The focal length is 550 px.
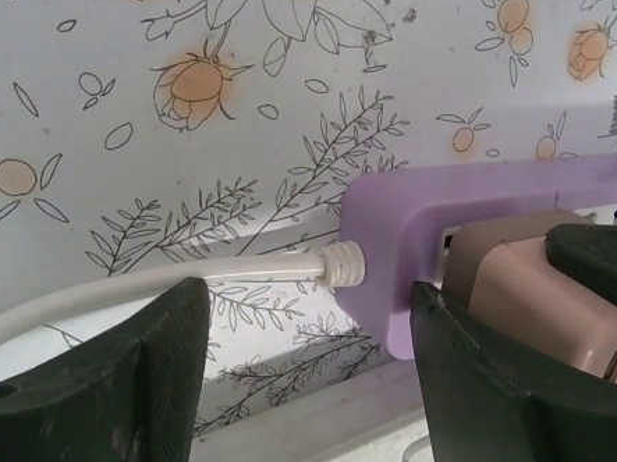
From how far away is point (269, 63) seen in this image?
0.144m

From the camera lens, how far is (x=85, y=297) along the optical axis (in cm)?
14.5

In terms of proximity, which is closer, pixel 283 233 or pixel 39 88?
pixel 39 88

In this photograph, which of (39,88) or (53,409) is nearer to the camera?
(53,409)

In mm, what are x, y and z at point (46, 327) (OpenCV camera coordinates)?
(-69, 26, 143)

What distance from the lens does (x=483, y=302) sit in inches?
5.19

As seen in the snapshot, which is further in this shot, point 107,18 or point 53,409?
point 107,18

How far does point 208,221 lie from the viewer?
0.500 feet

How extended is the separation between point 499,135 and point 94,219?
0.133 meters

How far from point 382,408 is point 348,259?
0.053m

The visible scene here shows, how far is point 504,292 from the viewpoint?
4.92 inches

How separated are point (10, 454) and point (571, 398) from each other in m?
0.065

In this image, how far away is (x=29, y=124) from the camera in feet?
0.410

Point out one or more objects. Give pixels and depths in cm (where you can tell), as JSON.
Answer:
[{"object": "white cable", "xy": [141, 283]}, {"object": "purple strip", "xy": [392, 213], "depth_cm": 14.8}, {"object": "plug", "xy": [531, 304], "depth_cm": 11.8}]

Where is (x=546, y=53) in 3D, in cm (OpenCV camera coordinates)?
(8.0, -6.0, 18.3)

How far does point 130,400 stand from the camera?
3.42 inches

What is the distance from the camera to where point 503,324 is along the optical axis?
0.127 m

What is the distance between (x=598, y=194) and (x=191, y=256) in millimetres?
127
